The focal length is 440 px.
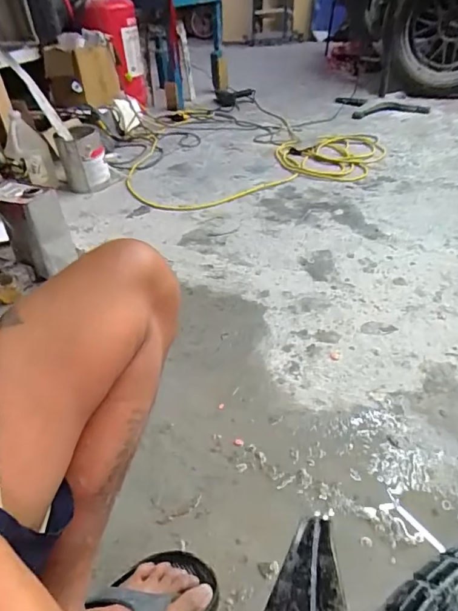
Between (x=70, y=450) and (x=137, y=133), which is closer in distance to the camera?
(x=70, y=450)

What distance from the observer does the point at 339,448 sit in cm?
72.7

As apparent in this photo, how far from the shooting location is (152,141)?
208.6cm

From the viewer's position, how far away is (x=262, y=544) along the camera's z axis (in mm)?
622

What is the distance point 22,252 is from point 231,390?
73.6 cm

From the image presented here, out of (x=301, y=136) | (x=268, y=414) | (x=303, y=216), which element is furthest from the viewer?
(x=301, y=136)

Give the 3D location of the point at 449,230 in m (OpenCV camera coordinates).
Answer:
(0.625, -0.212, 1.253)

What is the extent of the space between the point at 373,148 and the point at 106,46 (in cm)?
149.4

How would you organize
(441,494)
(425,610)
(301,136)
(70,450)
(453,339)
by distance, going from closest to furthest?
(425,610)
(70,450)
(441,494)
(453,339)
(301,136)

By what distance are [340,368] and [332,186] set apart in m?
0.938

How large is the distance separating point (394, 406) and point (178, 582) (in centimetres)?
46.1

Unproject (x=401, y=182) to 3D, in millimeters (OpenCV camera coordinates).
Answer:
(617, -438, 1575)

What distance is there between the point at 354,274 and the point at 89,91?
172.3 centimetres

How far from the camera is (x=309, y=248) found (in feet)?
4.144

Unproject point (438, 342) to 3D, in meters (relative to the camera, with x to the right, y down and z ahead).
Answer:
(0.435, 0.077, 0.915)

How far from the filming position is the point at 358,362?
34.71 inches

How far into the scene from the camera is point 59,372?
0.409 metres

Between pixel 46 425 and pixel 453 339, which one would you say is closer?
pixel 46 425

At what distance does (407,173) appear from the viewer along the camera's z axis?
64.79 inches

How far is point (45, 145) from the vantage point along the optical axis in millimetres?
1729

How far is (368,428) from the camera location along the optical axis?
758 mm

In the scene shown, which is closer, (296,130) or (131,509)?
(131,509)

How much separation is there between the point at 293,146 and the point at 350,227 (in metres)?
0.782
